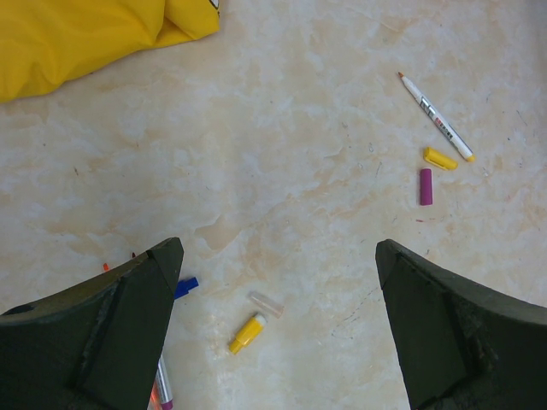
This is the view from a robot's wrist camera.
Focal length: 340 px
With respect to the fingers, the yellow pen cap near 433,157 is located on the right.
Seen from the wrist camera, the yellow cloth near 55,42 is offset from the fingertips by 18 cm left.
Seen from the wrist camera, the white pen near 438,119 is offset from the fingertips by 18 cm right.
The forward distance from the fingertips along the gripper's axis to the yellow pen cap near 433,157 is 20 cm.
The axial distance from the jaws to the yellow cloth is 19 cm.
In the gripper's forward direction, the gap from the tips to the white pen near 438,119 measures 25 cm.
